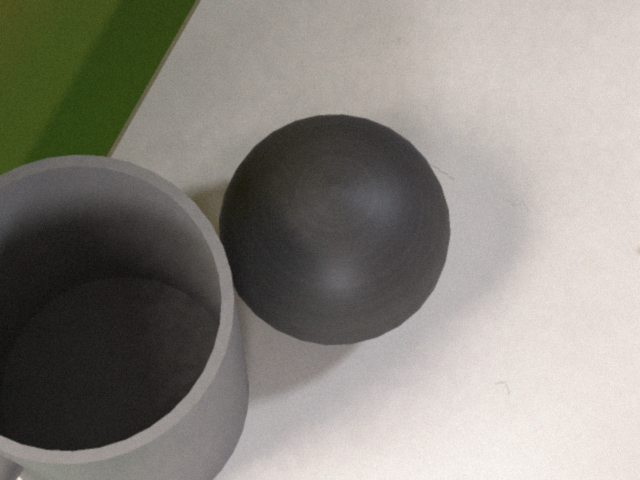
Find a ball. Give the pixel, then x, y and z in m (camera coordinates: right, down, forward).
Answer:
[334,229], at (0.004, -0.003, 0.414)

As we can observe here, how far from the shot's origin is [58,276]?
456 mm

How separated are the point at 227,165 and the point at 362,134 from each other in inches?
2.88

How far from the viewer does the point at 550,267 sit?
0.480 meters

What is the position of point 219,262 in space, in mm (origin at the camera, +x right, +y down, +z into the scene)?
(-24, 5, 374)

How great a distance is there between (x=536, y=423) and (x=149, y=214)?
0.138 meters

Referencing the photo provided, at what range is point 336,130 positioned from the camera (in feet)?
1.407

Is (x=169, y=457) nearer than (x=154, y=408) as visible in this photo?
Yes

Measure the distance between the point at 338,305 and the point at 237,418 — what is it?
47 millimetres

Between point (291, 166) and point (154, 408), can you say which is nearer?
point (291, 166)

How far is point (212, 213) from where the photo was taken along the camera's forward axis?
1.588 ft

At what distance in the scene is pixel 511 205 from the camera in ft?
1.593

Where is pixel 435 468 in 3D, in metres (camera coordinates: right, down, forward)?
(0.034, 0.068, 0.460)

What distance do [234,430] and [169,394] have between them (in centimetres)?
3.0

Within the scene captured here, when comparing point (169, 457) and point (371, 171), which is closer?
point (169, 457)

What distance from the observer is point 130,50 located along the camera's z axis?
2.009ft

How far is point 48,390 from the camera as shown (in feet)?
1.517

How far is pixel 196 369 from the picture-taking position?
46.5cm
